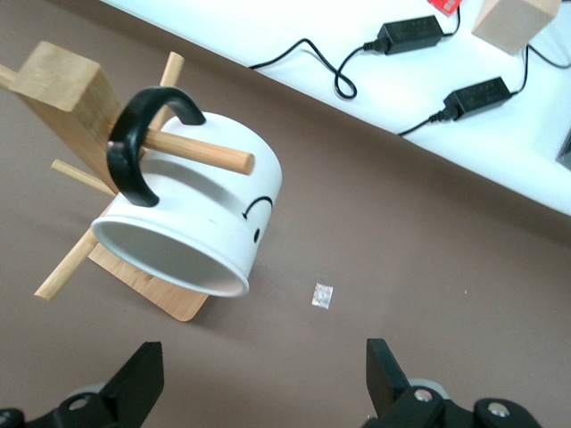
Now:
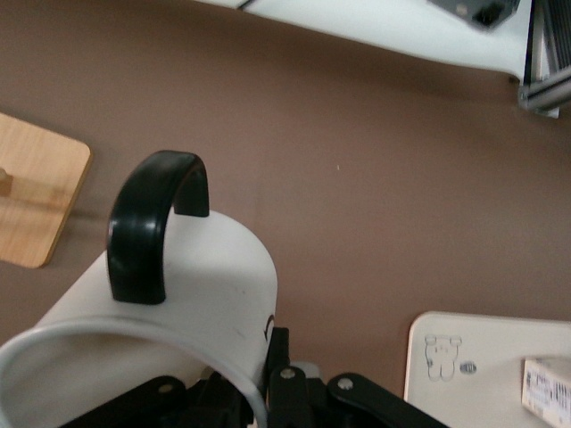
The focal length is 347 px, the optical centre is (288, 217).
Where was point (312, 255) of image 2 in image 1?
[431, 377]
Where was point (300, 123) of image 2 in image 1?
[437, 245]
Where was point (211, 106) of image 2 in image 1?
[364, 212]
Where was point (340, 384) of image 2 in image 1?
on the gripper
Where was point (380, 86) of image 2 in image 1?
[512, 228]
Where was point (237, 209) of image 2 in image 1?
[370, 312]
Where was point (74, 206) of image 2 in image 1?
hidden
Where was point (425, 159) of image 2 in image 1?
[548, 306]
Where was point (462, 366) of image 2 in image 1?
out of view
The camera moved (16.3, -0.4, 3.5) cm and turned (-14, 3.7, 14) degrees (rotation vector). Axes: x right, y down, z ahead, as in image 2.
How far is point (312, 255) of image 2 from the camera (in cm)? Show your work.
Match in image 1: (431, 377)
Lens distortion: small
Without the rotation = (431, 377) rotated by (14, -3.7, -14) degrees = (419, 249)
Disparity in x = 419 - 312 = 107 px
Pixels from centre = 419 - 288 = 131 px
Depth = (focal length * move right - pixels from centre * move ahead) / disparity = (347 * 16.3 - 131 * 3.5) / 107 = (5656.1 - 458.5) / 107 = 5197.6 / 107 = 48.6 cm
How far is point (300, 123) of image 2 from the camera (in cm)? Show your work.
Match in image 1: (437, 245)
Lens distortion: small
Without the rotation = (437, 245) rotated by (14, -3.7, -14) degrees = (406, 126)
Disparity in x = 406 - 300 = 106 px
Pixels from centre = 406 - 288 = 118 px
Depth = (focal length * move right - pixels from centre * move ahead) / disparity = (347 * 16.3 - 118 * 3.5) / 106 = (5656.1 - 413) / 106 = 5243.1 / 106 = 49.5 cm
